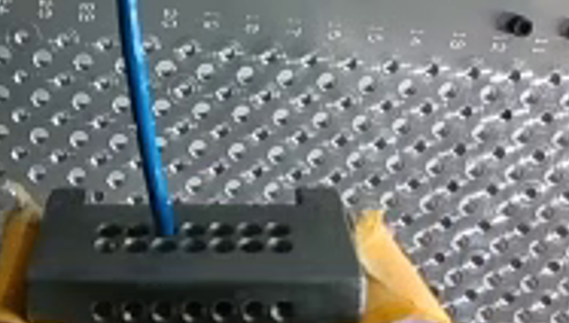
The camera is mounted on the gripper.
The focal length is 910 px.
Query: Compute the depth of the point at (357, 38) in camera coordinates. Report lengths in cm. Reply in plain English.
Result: About 44.8 cm from the camera.
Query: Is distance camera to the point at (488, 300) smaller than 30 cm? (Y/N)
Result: N
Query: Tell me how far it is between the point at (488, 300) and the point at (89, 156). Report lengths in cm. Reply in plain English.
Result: roughly 22.4 cm
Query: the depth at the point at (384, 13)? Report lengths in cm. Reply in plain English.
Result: Approximately 44.5 cm.
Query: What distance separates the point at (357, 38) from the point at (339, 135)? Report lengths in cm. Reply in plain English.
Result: Roughly 5.1 cm.
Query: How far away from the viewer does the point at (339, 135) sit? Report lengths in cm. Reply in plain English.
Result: Approximately 46.6 cm.
